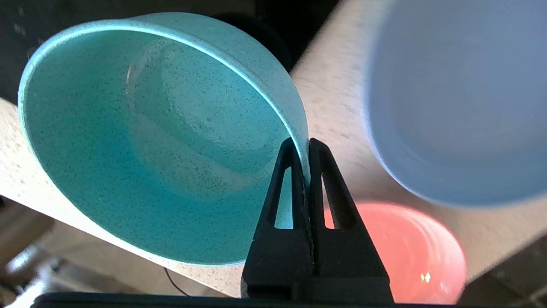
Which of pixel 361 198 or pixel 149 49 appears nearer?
pixel 149 49

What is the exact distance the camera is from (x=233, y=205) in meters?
0.177

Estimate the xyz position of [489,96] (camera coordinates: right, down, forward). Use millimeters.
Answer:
(157, -44, 200)

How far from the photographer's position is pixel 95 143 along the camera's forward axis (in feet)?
0.482

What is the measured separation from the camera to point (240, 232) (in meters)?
0.166

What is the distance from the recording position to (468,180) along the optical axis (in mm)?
217

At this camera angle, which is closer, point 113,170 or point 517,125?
point 113,170

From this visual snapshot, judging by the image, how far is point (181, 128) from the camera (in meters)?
0.170

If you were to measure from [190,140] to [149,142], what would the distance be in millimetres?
24

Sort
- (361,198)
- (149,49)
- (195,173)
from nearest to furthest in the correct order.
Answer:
(149,49)
(195,173)
(361,198)

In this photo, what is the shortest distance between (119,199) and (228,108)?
3.17 inches

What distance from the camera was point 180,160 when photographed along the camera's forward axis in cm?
17.6

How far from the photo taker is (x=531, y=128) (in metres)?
0.211

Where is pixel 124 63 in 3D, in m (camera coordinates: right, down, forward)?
(-0.074, -0.047, 0.138)

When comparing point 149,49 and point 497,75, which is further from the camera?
point 497,75

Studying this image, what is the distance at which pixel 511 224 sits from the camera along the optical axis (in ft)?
0.866

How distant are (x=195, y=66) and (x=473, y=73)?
7.36 inches

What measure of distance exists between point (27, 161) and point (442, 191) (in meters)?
0.338

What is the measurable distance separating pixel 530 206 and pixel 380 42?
21.8cm

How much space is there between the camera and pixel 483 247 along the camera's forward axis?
278mm

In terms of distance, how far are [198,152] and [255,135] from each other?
0.039 meters

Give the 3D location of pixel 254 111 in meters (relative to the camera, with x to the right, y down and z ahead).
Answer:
(-0.011, -0.026, 0.159)

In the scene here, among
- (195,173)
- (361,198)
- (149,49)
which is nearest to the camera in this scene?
(149,49)
